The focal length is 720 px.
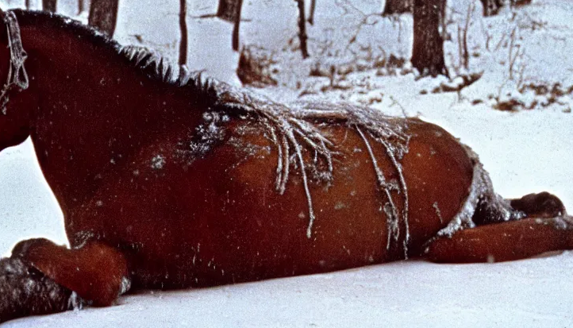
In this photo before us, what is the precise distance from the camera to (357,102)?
10914mm

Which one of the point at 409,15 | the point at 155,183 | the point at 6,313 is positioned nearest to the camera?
the point at 6,313

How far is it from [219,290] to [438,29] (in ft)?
31.8

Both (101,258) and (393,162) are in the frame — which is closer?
(101,258)

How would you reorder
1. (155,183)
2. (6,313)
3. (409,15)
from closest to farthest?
(6,313) < (155,183) < (409,15)

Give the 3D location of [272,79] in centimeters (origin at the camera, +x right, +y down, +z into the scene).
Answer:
(-31, -185, 1575)

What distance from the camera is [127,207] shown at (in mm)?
3613

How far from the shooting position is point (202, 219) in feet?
12.0

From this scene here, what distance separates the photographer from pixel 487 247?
4.17 meters

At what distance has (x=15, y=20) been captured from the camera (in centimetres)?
369

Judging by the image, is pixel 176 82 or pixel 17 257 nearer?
pixel 17 257

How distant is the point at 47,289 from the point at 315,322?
1.19 meters

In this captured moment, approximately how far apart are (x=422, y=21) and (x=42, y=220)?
8.04 meters

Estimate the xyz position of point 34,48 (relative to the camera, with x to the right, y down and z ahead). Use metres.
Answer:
(-1.32, -0.61, 3.74)

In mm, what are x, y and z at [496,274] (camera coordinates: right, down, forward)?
(1090, 572, 3749)

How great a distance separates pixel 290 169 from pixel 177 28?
15.2 metres

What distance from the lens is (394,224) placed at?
4.18 meters

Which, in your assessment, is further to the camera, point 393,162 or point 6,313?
point 393,162

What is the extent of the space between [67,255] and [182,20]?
41.7 ft

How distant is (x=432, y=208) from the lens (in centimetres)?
430

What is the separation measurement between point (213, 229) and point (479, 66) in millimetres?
10927

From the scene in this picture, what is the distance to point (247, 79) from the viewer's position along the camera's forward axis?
15522 mm

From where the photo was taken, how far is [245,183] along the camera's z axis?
3766 millimetres
